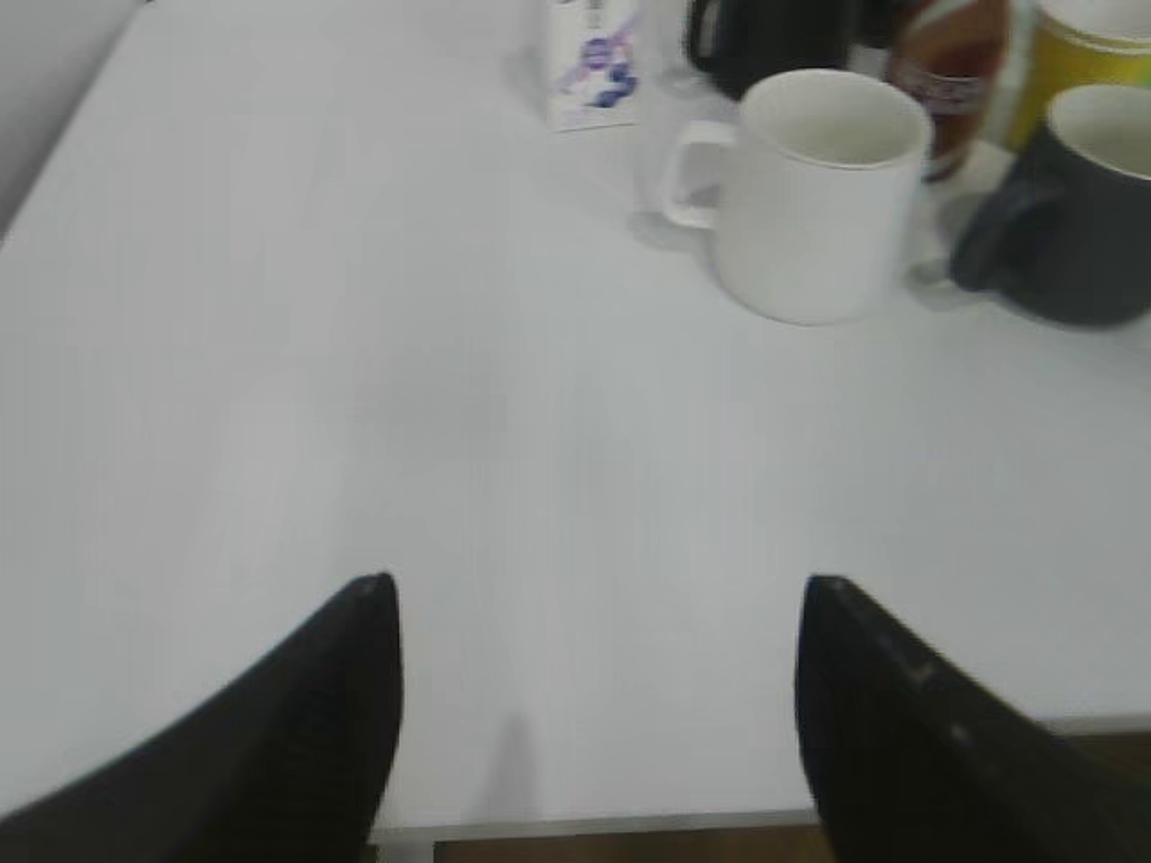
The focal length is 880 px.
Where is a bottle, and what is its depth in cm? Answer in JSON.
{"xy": [948, 53], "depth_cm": 45.3}
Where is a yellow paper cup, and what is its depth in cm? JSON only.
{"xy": [1088, 40], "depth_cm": 45.8}
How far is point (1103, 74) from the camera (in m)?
0.467
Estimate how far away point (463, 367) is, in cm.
40.0
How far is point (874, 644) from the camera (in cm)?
9.5
